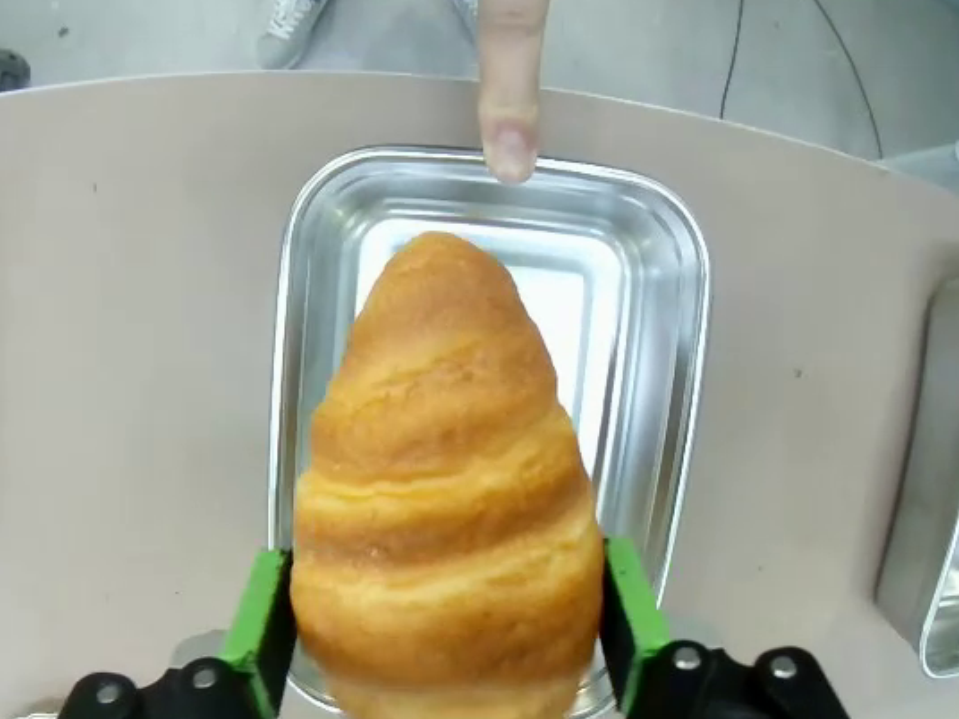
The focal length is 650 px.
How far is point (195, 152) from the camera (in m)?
0.23
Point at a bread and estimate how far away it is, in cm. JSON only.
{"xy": [449, 567], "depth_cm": 10.7}
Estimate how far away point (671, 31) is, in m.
1.02
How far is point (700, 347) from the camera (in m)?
0.18
